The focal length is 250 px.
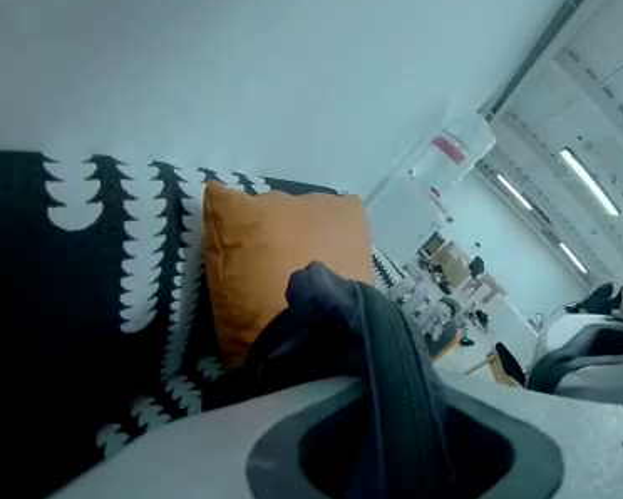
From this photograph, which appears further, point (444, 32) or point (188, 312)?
point (444, 32)

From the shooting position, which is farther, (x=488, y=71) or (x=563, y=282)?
(x=563, y=282)

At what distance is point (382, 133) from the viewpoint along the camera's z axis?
0.739 m

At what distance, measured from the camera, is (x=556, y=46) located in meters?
1.159

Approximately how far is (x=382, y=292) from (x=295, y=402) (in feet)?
2.592

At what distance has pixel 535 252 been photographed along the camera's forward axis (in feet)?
15.172

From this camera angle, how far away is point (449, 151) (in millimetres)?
1095

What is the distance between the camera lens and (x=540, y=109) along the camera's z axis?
231.2cm

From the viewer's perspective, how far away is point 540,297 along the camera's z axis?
15.344 ft

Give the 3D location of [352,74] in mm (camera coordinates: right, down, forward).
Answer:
(56, -317, 402)

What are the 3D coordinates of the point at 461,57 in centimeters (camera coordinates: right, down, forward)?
(47.6, -69.3, 64.8)

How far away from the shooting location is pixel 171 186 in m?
0.270

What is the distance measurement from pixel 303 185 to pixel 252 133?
0.236 meters

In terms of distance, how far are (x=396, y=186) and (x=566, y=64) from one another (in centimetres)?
242.8

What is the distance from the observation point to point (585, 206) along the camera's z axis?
3.024m

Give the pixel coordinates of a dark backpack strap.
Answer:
(392, 374)

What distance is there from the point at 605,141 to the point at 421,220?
10.081 ft

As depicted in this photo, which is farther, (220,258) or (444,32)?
(444,32)
